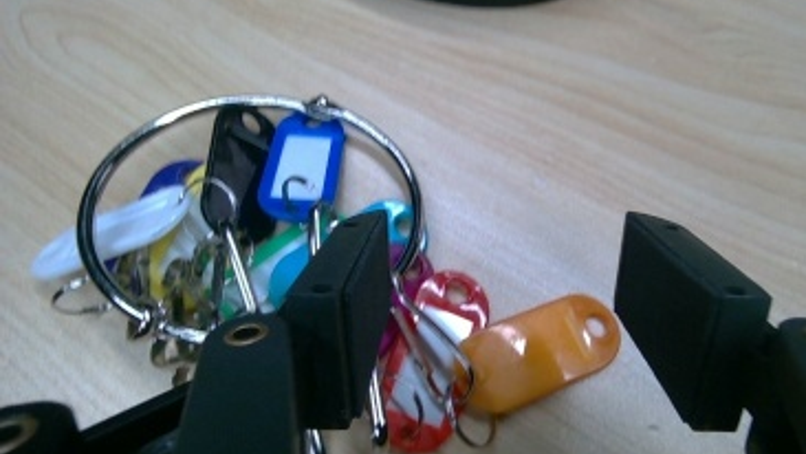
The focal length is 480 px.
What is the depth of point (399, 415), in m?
0.115
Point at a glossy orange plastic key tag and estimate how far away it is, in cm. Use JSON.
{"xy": [549, 347], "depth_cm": 12.7}
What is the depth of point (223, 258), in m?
0.124
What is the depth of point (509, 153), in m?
0.162
